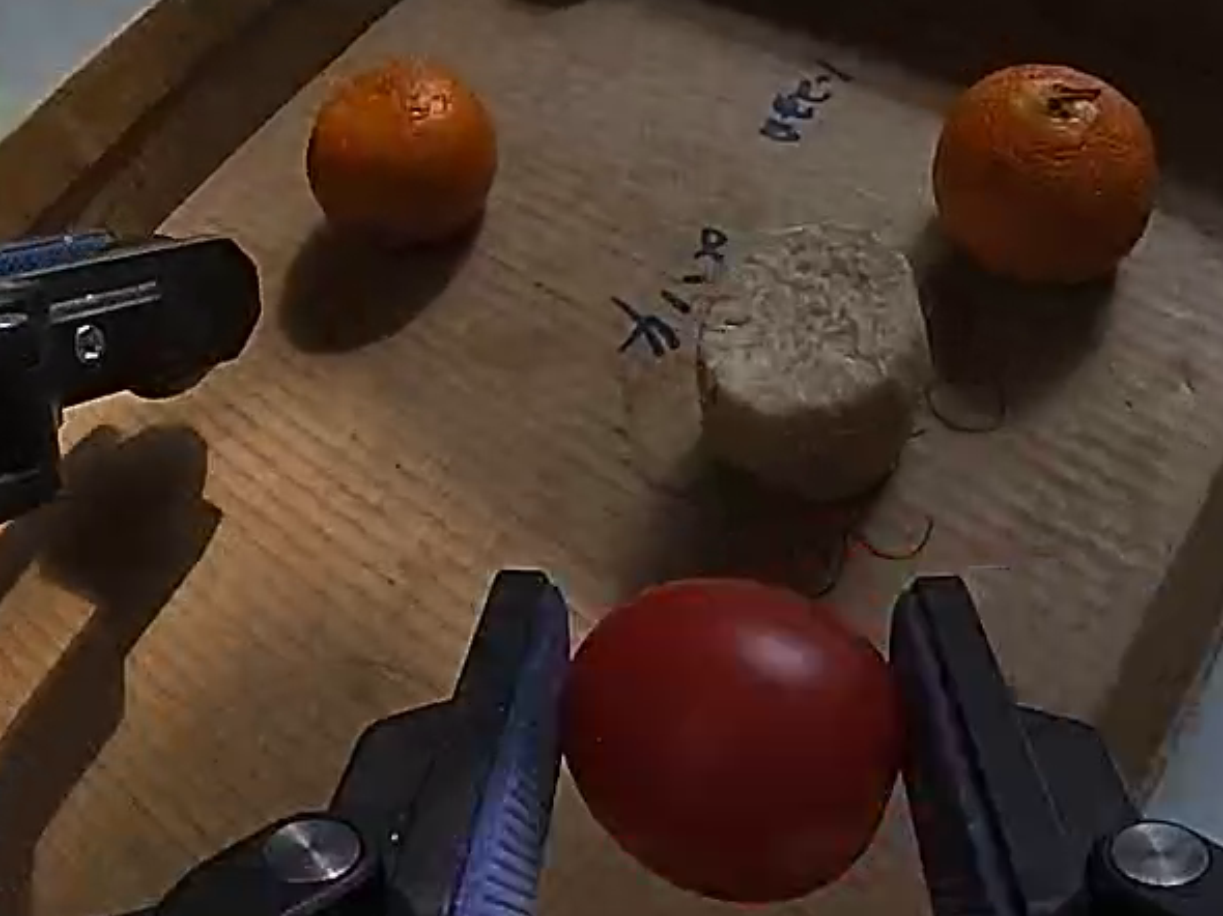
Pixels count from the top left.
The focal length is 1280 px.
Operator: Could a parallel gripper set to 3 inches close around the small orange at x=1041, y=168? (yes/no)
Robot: yes
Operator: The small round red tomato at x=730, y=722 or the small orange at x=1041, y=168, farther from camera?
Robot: the small orange
